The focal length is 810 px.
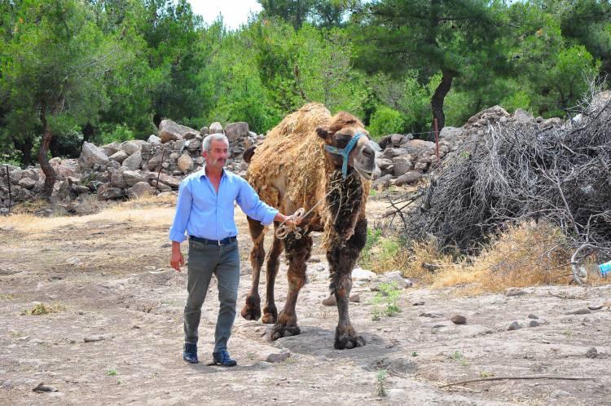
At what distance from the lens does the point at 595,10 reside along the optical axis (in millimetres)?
42531

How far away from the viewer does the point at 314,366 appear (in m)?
7.11

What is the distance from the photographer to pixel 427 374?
6.34 m

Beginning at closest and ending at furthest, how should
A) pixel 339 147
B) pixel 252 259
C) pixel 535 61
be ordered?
pixel 339 147, pixel 252 259, pixel 535 61

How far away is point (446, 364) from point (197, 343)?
285 centimetres

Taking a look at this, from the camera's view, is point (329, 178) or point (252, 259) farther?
point (252, 259)

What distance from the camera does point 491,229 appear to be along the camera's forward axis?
1213cm

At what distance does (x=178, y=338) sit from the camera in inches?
345

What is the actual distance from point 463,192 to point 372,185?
42.9 feet

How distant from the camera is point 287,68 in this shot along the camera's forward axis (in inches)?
1516

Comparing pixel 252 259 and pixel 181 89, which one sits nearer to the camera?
pixel 252 259

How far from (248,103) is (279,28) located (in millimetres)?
6778

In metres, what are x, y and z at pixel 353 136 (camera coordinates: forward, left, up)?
(7.70, -0.45, 0.63)

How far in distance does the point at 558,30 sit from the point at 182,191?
106 feet

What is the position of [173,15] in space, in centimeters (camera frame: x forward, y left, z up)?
(4219, 691, 980)

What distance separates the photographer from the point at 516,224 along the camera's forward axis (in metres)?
11.5

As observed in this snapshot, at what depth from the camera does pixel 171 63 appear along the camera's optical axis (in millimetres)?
40625

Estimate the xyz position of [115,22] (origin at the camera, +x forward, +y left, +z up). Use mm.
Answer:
(44031, 10356, 9824)

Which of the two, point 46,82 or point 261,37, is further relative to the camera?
point 261,37

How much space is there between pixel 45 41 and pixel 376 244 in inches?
661

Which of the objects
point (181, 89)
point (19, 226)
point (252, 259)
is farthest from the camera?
point (181, 89)

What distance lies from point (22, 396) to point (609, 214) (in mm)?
8052

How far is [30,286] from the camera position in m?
13.0
